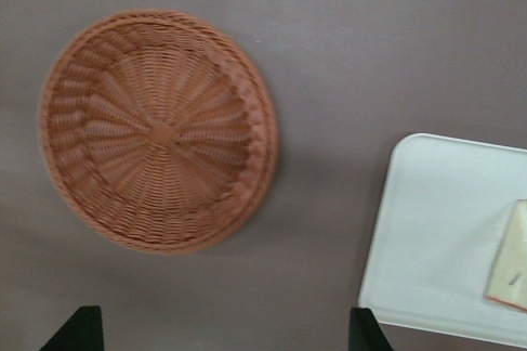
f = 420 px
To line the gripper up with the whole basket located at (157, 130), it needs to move 12 cm to the left.
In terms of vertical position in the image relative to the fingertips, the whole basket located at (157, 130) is further up.
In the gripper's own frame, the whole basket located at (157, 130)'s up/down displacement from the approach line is 5 cm up.
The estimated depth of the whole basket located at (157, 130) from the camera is 54 cm.
